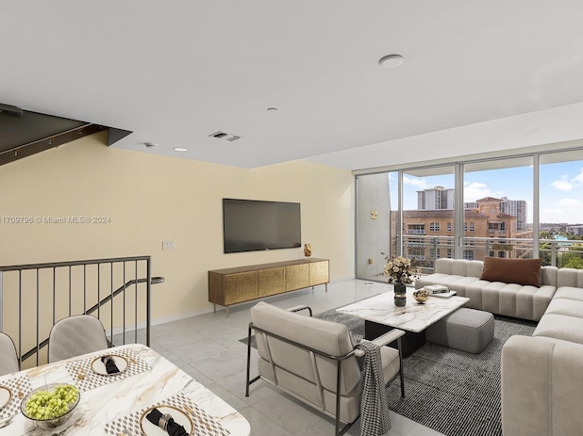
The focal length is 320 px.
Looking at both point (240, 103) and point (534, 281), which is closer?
point (240, 103)

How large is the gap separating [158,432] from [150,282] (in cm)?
216

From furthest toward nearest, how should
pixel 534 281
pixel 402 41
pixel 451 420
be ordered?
pixel 534 281, pixel 451 420, pixel 402 41

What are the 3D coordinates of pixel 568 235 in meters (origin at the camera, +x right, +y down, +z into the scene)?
(4.53, 0.29, 5.24)

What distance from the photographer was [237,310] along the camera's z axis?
5.12 meters

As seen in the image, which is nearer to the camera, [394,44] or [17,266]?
[394,44]

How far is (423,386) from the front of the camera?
2.70m

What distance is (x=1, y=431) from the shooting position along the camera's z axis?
115cm

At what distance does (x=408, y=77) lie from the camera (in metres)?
2.13

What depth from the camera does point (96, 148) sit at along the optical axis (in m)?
3.88

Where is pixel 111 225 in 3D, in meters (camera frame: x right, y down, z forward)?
(-2.26, 0.09, 4.02)

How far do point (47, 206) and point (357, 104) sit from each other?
345cm

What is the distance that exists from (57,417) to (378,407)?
1666mm

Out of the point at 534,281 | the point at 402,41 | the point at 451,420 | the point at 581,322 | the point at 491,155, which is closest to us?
the point at 402,41

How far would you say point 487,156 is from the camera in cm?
578

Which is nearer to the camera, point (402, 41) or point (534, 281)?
point (402, 41)

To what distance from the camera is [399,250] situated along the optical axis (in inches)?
278

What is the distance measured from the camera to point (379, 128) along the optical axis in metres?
3.29

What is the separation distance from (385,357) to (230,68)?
227cm

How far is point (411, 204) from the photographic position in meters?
6.89

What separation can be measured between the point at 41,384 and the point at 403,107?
298 cm

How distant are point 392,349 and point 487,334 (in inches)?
65.8

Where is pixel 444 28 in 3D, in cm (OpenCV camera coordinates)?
(76, -94, 159)
